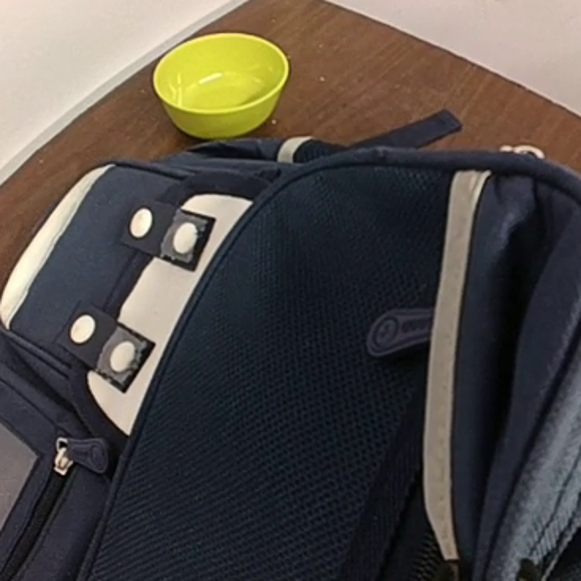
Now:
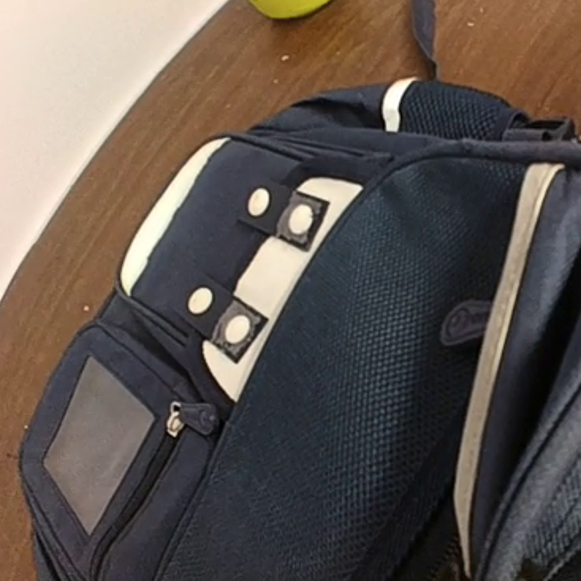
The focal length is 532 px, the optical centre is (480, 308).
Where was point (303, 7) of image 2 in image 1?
[222, 133]
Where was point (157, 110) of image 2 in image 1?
[29, 210]
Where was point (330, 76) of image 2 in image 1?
hidden
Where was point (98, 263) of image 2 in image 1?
out of view
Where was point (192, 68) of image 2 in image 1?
[77, 164]
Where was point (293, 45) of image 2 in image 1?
hidden
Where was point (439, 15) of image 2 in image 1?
hidden
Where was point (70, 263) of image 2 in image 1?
out of view
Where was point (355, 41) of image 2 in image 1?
hidden
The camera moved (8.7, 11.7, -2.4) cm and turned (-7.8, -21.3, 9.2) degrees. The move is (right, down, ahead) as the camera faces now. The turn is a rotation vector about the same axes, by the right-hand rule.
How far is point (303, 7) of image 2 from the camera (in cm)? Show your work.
Match in image 1: (222, 133)
Lens distortion: too large to triangulate
Estimated depth: about 43.7 cm
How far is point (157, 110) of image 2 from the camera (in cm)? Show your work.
Match in image 1: (29, 210)
Lens distortion: too large to triangulate
Estimated depth: about 43.4 cm
